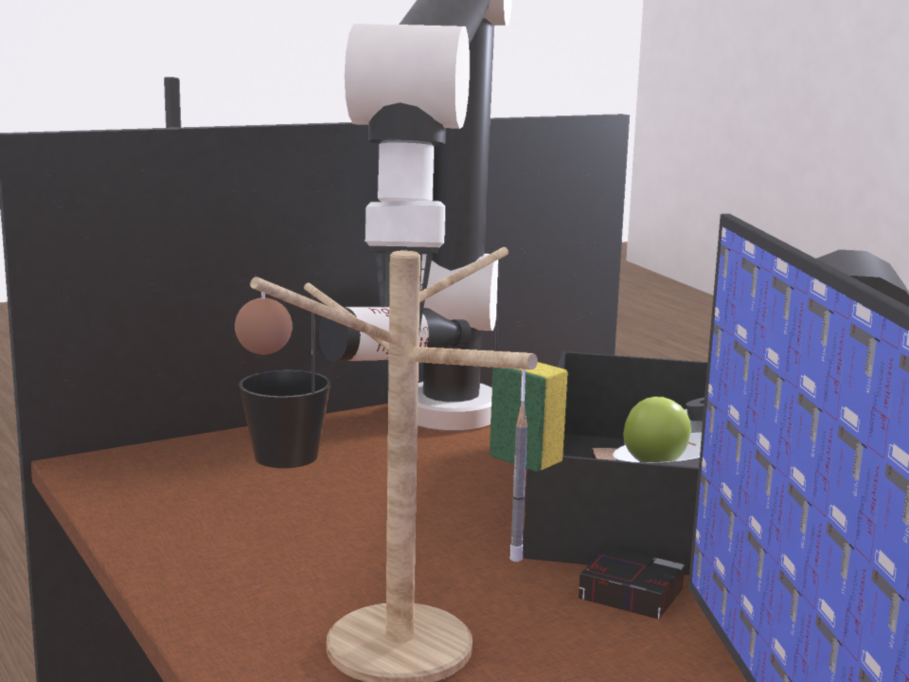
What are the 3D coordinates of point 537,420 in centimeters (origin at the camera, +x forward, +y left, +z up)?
(111.8, -7.6, -7.3)

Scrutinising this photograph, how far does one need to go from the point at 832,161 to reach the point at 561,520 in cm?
396.6

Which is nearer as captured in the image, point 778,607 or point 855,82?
point 778,607

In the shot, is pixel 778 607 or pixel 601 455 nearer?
pixel 778 607

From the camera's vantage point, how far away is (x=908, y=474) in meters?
0.635

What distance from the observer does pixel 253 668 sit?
1.082 metres

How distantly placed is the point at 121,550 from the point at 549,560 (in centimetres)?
45.9

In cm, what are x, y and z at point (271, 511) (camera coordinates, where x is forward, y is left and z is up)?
(141.0, 21.3, -19.9)

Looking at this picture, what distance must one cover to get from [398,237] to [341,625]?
1.325ft

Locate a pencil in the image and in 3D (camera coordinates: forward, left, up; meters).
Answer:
[519, 486], at (0.976, -0.052, -0.117)

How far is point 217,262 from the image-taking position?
1.605 meters

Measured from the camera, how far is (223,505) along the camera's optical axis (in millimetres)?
1425

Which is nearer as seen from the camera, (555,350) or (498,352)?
(498,352)

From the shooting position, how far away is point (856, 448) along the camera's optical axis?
69.6 cm

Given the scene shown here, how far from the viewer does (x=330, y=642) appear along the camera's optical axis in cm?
110.1

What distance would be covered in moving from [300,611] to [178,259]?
0.579m

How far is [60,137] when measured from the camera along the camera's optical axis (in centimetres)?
146.3

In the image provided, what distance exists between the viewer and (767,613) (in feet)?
2.737

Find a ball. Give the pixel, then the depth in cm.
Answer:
(263, 326), 89.7 cm
